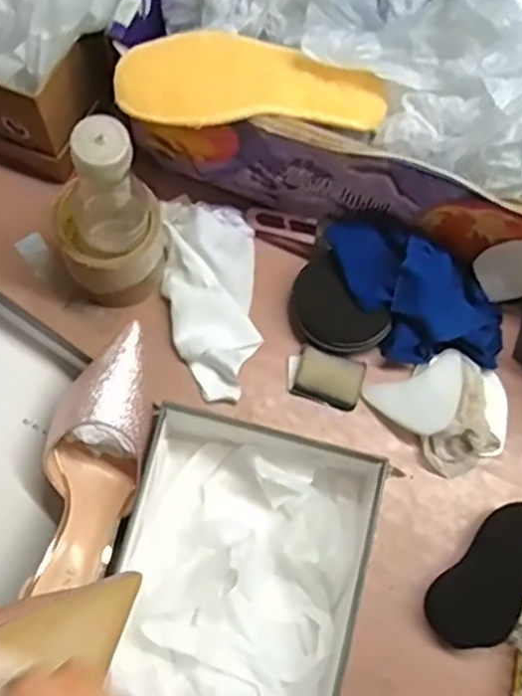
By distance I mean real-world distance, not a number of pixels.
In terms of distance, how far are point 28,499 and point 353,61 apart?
42.3 cm

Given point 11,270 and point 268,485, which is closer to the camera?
point 268,485

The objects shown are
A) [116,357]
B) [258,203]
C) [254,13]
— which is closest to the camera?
[116,357]

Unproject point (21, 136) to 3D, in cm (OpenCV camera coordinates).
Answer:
(-21.6, -18.5, 64.5)

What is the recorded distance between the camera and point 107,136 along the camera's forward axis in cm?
48.5

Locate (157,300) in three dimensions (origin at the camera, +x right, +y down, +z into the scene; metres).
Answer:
(-0.096, -0.040, 0.644)

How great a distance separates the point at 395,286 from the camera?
60.5 centimetres

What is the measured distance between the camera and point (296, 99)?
0.567 m

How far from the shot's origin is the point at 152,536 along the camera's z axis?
556 millimetres

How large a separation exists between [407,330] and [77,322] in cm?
29.8

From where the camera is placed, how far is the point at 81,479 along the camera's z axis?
52.1 centimetres

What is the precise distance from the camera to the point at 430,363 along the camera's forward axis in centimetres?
63.2

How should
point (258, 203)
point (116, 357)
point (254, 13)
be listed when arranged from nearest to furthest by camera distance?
point (116, 357) < point (254, 13) < point (258, 203)

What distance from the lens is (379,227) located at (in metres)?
0.628

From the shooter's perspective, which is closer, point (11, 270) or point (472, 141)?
point (472, 141)

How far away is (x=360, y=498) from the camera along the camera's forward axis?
57.2 centimetres

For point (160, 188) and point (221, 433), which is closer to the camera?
point (221, 433)

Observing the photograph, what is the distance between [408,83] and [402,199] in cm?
8.6

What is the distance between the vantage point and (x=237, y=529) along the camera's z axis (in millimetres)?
531

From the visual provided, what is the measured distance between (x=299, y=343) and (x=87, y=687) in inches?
16.13

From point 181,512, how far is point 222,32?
0.381 m

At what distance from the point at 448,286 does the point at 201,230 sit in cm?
21.8

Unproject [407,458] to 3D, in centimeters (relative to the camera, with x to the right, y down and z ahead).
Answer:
(12.8, 10.1, 61.5)
